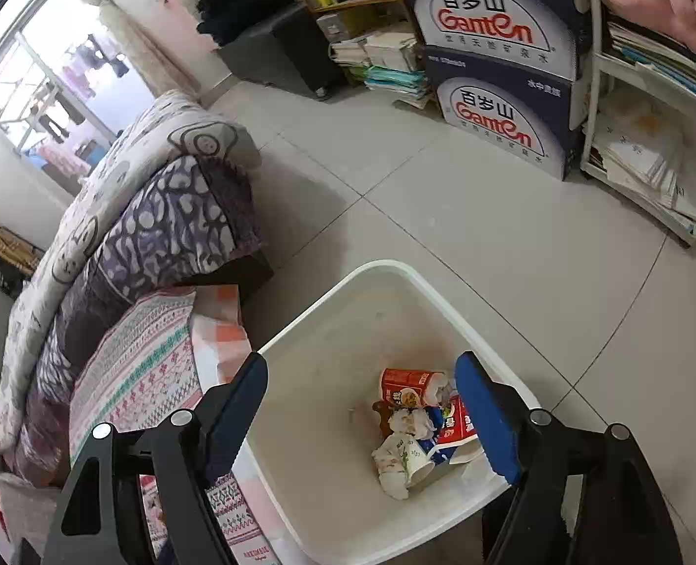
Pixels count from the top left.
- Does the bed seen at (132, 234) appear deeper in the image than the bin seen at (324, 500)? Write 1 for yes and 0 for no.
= 1
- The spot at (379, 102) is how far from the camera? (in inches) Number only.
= 34.5
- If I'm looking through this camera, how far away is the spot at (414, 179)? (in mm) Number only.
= 661
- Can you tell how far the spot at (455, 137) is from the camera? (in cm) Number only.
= 67.2
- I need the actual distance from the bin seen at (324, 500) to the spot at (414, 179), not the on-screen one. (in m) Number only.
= 0.641
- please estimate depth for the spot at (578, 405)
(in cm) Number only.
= 33.6
